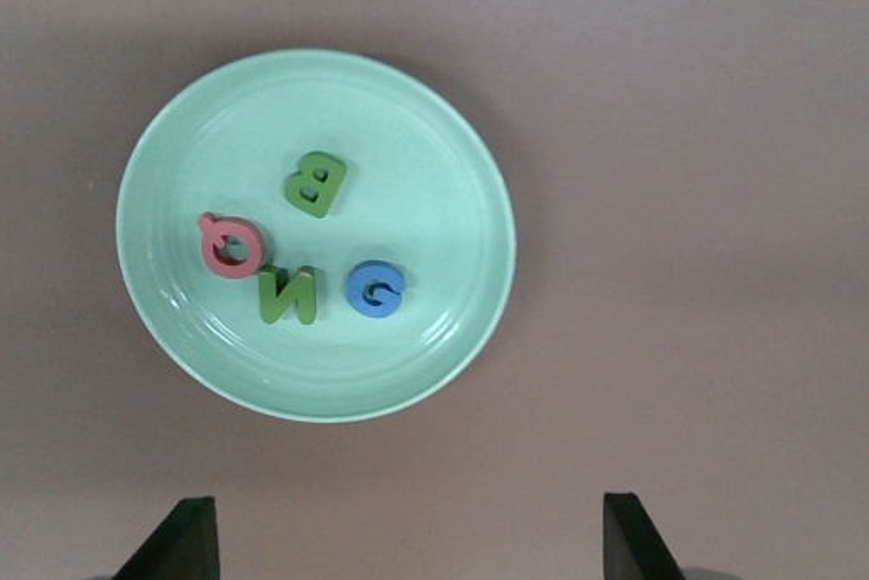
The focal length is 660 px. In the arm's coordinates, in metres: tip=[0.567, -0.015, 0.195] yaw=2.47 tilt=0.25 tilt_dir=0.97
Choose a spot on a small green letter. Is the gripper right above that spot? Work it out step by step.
Small green letter: at (311, 188)
Spot straight below the gripper: (422, 247)
Gap right in the picture ≈ -0.056 m
Gap up in the picture ≈ 0.033 m
Picture right, in the arm's axes = (cos(yaw), sin(yaw)) = (cos(2.47), sin(2.47)) = (-0.783, 0.622)
Picture up, in the arm's axes = (-sin(yaw), cos(yaw)) = (-0.622, -0.783)
Move = gap right * picture right + gap up * picture up = -0.056 * (-0.783, 0.622) + 0.033 * (-0.622, -0.783) = (0.023, -0.061) m
Goal = tip + move = (0.567, -0.015) + (0.023, -0.061) = (0.590, -0.076) m
Length of the move = sqrt(0.023^2 + (-0.061)^2) = 0.065 m
Lined up (within 0.02 m)? 0.065 >= 0.02, so no
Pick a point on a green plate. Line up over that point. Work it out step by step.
Green plate: at (421, 205)
Spot straight below the gripper: (422, 247)
Gap right in the picture ≈ 0.001 m
Gap up in the picture ≈ 0.023 m
Picture right, in the arm's axes = (cos(yaw), sin(yaw)) = (cos(2.47), sin(2.47)) = (-0.783, 0.622)
Picture up, in the arm's axes = (-sin(yaw), cos(yaw)) = (-0.622, -0.783)
Move = gap right * picture right + gap up * picture up = 0.001 * (-0.783, 0.622) + 0.023 * (-0.622, -0.783) = (-0.015, -0.017) m
Goal = tip + move = (0.567, -0.015) + (-0.015, -0.017) = (0.552, -0.032) m
Length of the move = sqrt((-0.015)^2 + (-0.017)^2) = 0.023 m
Lined up before moving (within 0.02 m)? 0.023 >= 0.02, so no
